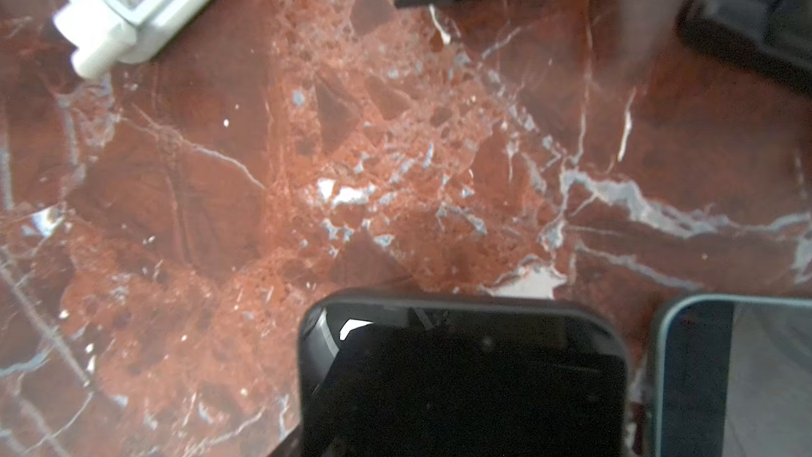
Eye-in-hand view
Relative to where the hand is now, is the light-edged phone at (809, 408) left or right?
right

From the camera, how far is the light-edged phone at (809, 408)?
Estimated at 3.3 inches.

